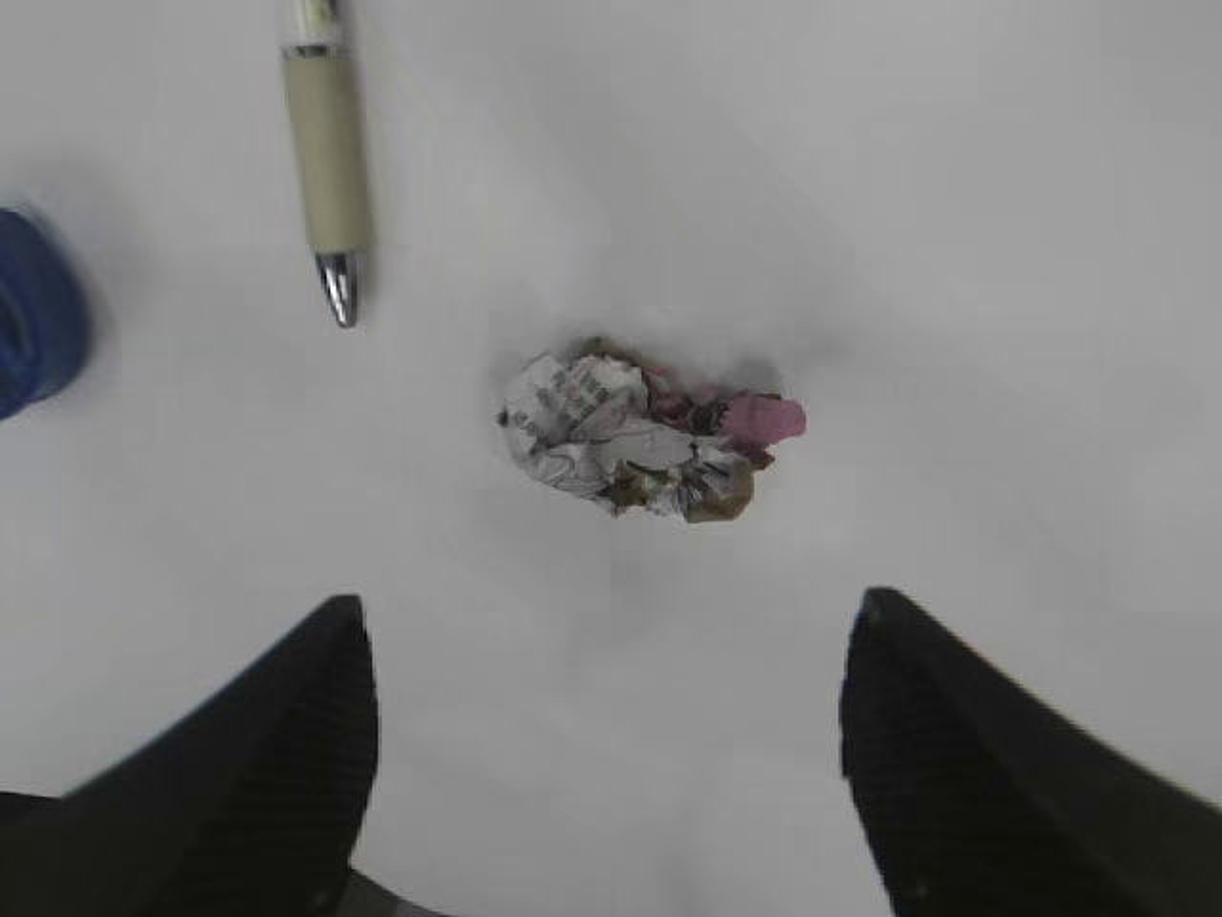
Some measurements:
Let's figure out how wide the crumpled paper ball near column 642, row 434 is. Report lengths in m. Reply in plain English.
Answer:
The crumpled paper ball near column 642, row 434 measures 0.034 metres across.
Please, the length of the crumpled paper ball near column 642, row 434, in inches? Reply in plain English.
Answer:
The true length of the crumpled paper ball near column 642, row 434, not its pixel size, is 2.3 inches.
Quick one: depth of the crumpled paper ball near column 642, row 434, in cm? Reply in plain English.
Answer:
Relative to the camera, the crumpled paper ball near column 642, row 434 sits at a depth of 19.3 centimetres.
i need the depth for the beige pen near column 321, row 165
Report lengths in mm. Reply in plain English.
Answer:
Seen from the camera, the beige pen near column 321, row 165 lies at a depth of 186 millimetres.
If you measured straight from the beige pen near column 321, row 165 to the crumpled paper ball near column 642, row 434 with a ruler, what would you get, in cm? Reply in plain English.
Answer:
Measured point to point, the beige pen near column 321, row 165 and the crumpled paper ball near column 642, row 434 are 8.3 centimetres apart.
